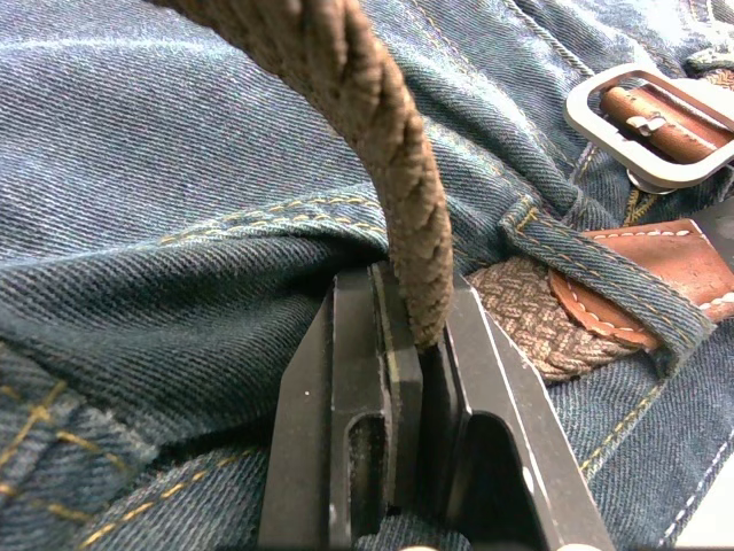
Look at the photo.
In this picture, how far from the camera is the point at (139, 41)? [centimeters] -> ~10.9 cm
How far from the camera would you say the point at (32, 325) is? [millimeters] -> ~60 mm
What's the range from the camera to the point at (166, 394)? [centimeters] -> ~6.6 cm
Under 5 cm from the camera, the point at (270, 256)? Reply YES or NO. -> NO
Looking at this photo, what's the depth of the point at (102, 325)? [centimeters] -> ~6.7 cm
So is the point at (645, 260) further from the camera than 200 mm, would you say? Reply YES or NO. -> NO
